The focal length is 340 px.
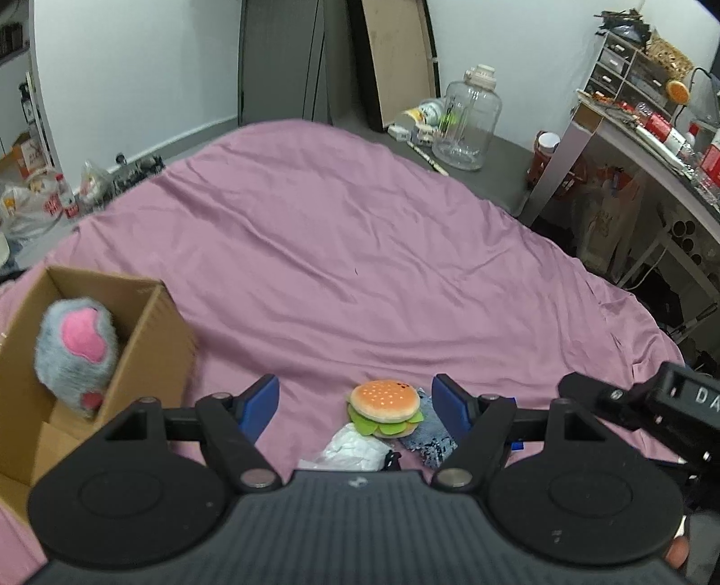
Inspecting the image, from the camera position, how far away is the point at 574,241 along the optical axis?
2.402 ft

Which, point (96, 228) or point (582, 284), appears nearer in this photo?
point (96, 228)

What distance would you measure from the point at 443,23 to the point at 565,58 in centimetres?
35.8

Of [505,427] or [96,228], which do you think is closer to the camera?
[505,427]

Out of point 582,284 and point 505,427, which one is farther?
point 582,284

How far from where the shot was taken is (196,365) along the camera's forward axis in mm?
264

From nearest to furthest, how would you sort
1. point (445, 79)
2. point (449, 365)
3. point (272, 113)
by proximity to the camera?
point (449, 365)
point (445, 79)
point (272, 113)

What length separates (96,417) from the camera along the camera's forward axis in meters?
0.211

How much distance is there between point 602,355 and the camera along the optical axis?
1.096ft

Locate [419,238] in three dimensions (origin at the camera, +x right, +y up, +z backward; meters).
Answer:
(0.078, 0.077, -0.408)

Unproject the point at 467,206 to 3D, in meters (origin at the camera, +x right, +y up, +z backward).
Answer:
(0.160, 0.135, -0.452)

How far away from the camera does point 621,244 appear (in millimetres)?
613

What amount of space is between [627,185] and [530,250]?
444 mm

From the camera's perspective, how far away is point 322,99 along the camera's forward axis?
43.27 inches

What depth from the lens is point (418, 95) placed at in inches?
29.92

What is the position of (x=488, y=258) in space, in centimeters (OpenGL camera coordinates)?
(16.5, 5.3, -39.7)

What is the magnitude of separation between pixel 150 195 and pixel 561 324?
566mm

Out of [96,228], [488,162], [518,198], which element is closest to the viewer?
[96,228]

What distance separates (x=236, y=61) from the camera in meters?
1.169

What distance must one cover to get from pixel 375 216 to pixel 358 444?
0.938 feet

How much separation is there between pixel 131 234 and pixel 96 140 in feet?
3.366

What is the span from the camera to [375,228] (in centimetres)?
40.3

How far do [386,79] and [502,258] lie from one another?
0.516m
